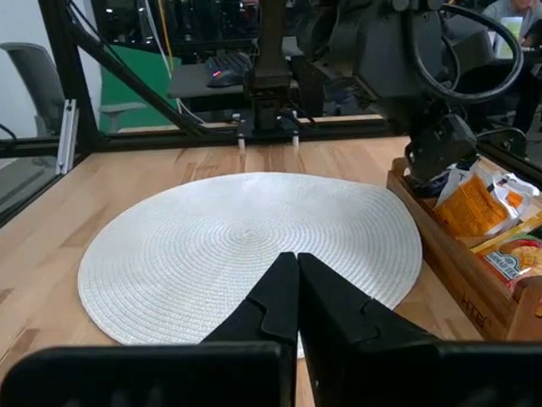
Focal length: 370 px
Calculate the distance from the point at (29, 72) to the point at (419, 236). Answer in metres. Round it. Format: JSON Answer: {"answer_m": 2.08}
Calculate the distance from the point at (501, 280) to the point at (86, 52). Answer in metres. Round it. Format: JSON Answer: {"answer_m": 0.72}
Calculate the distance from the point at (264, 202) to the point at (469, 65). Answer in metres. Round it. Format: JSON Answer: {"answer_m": 0.28}
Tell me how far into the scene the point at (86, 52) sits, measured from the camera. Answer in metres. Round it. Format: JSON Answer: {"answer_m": 0.65}
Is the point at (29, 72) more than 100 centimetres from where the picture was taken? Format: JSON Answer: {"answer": true}
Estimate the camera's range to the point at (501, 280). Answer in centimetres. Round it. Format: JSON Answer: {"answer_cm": 28}
